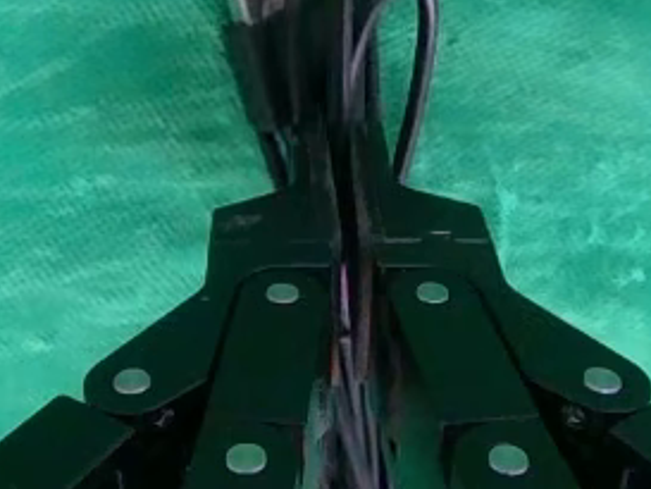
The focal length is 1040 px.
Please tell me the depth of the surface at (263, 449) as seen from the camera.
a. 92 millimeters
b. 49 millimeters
a

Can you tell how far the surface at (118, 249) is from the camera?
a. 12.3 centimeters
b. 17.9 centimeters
b

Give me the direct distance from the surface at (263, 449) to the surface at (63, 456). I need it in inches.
0.7 inches

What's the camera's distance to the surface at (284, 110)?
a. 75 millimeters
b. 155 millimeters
b

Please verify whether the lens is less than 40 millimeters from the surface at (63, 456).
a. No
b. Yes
a

